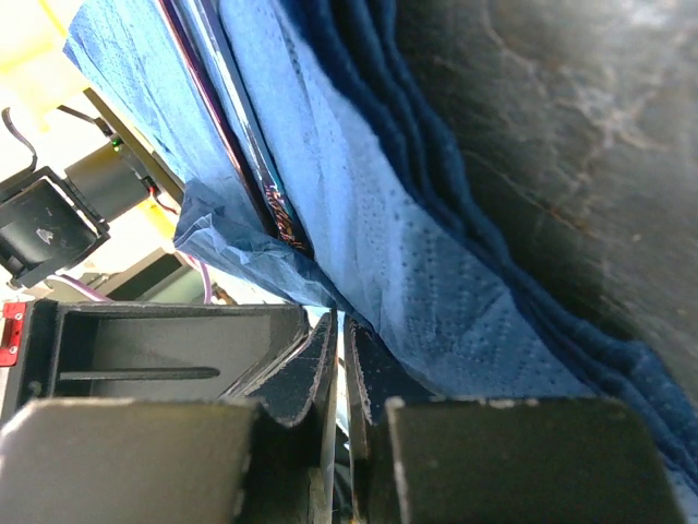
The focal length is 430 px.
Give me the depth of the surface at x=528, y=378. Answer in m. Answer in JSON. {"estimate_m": 0.069}
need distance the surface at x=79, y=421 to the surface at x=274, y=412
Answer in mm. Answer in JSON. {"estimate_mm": 39}
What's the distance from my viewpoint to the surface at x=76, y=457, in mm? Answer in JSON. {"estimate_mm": 31}
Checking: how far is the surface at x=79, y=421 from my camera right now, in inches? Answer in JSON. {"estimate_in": 1.3}
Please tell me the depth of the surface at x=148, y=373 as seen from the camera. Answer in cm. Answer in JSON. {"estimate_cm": 14.5}
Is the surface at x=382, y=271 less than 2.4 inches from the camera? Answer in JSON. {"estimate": false}
